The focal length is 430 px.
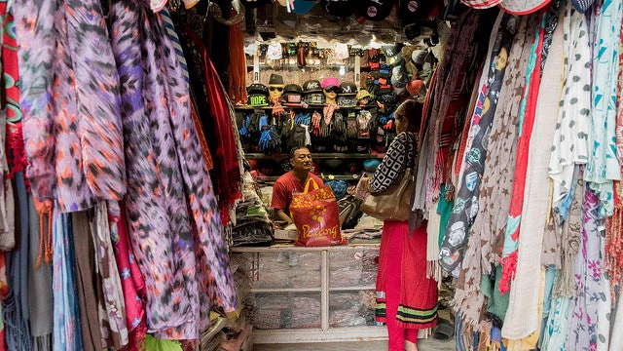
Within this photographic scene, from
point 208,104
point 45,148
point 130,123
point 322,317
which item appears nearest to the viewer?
point 45,148

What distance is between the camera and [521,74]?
133 centimetres

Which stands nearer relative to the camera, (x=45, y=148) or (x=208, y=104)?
(x=45, y=148)

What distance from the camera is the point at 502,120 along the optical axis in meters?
1.38

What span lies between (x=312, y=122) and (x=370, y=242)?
2.37 m

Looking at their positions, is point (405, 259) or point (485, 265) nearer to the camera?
point (485, 265)

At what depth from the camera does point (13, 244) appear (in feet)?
3.12

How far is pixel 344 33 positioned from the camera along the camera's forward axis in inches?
124

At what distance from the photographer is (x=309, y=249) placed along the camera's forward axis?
121 inches

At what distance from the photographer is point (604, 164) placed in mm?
1115

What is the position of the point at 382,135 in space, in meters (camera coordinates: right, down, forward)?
(0.88, -0.51, 5.35)

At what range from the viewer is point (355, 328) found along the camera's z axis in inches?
128

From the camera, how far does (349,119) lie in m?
5.34

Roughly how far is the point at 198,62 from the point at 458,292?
4.06 feet

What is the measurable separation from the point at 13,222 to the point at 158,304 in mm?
403

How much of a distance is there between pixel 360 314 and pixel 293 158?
53.9 inches

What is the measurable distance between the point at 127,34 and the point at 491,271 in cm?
127

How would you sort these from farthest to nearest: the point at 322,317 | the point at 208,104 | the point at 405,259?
the point at 322,317 → the point at 405,259 → the point at 208,104

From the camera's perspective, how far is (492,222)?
1368 mm

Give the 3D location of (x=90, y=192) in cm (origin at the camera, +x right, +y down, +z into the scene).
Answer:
(-52, 4, 100)

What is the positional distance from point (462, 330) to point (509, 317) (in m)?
0.50

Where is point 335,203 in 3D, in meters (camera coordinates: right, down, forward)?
(0.17, 0.20, 3.06)

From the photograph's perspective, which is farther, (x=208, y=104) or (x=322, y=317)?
(x=322, y=317)
